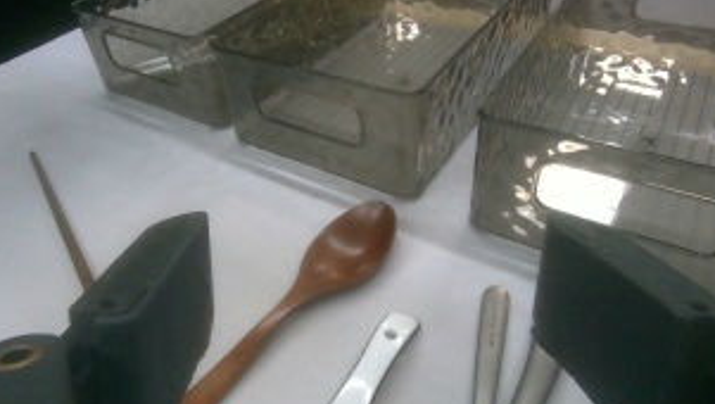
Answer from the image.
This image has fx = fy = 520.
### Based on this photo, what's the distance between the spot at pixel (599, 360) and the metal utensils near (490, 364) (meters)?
0.161

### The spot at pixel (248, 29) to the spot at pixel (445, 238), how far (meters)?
0.208

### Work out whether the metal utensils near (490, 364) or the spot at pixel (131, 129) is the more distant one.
spot at pixel (131, 129)

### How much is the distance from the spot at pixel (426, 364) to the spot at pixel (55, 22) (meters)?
0.613

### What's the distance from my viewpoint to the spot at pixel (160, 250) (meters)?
0.079

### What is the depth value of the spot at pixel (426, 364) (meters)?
0.241

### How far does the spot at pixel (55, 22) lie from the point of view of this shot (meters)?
0.604

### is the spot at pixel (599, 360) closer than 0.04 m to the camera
No

